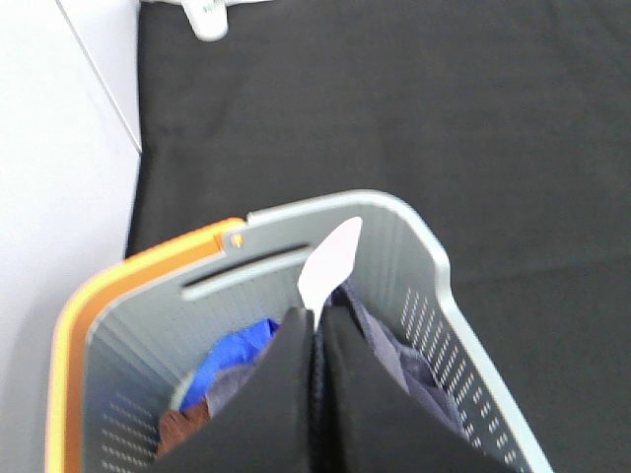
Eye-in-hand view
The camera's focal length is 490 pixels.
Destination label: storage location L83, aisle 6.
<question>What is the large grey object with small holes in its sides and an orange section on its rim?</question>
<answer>A laundry basket</answer>
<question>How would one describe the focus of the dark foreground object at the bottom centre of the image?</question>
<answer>The dark foreground object appears blurred and out of focus.</answer>
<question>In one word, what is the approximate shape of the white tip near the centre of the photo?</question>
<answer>Oval</answer>
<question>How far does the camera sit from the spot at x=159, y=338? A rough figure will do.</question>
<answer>42 centimeters</answer>
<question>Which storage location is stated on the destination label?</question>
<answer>Location L83</answer>
